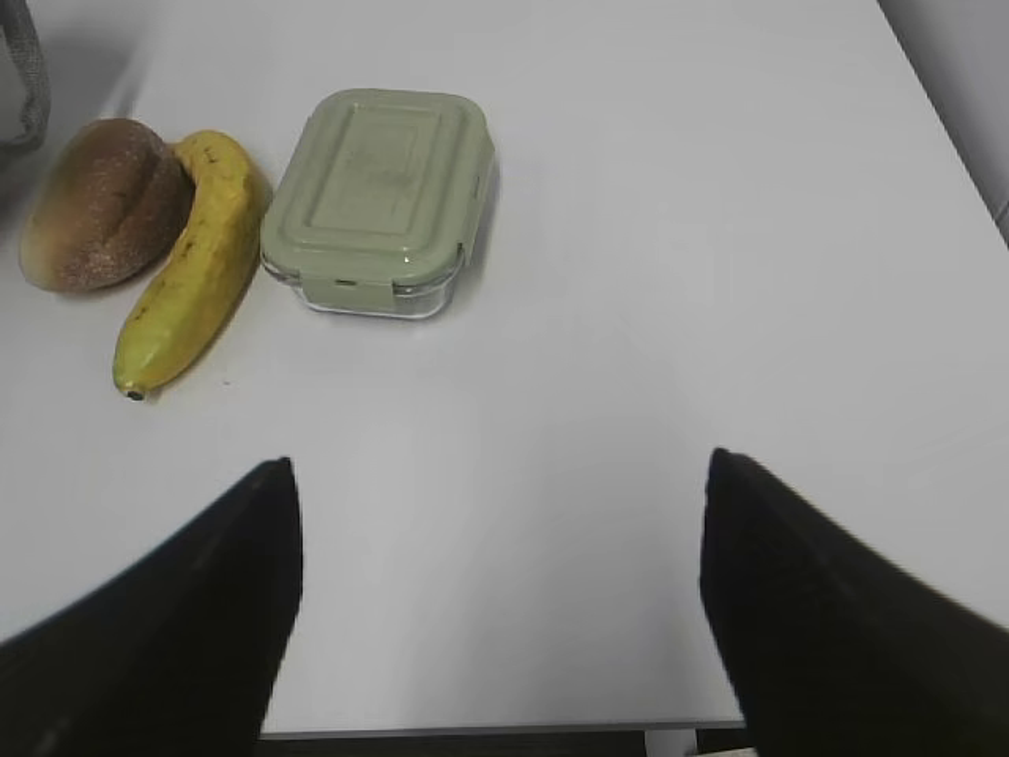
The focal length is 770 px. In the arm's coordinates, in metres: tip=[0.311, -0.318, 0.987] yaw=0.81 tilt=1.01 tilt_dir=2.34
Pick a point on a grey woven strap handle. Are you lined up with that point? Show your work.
Grey woven strap handle: at (19, 35)
Spot straight below the gripper: (460, 726)
Offset right in the picture ≈ -0.243 m
Offset up in the picture ≈ 0.335 m
Picture right, in the arm's axes = (cos(yaw), sin(yaw)) = (cos(0.81), sin(0.81)) = (0.689, 0.724)
Picture up, in the arm's axes = (-sin(yaw), cos(yaw)) = (-0.724, 0.689)
Move = offset right × picture right + offset up × picture up = -0.243 × (0.689, 0.724) + 0.335 × (-0.724, 0.689) = (-0.410, 0.055) m
Goal = tip + move = (0.311, -0.318) + (-0.410, 0.055) = (-0.099, -0.263) m
Distance to move = √((-0.410)² + 0.055²) = 0.414 m
Lined up (within 0.02 m)? 0.414 ≥ 0.02, so no
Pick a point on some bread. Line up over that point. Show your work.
Bread: at (111, 213)
Spot straight below the gripper: (460, 726)
Offset right in the picture ≈ -0.188 m
Offset up in the picture ≈ 0.247 m
Picture right, in the arm's axes = (cos(yaw), sin(yaw)) = (cos(0.81), sin(0.81)) = (0.689, 0.724)
Picture up, in the arm's axes = (-sin(yaw), cos(yaw)) = (-0.724, 0.689)
Move = offset right × picture right + offset up × picture up = -0.188 × (0.689, 0.724) + 0.247 × (-0.724, 0.689) = (-0.308, 0.034) m
Goal = tip + move = (0.311, -0.318) + (-0.308, 0.034) = (0.003, -0.284) m
Distance to move = √((-0.308)² + 0.034²) = 0.310 m
Lined up before the move (within 0.02 m)? 0.310 ≥ 0.02, so no
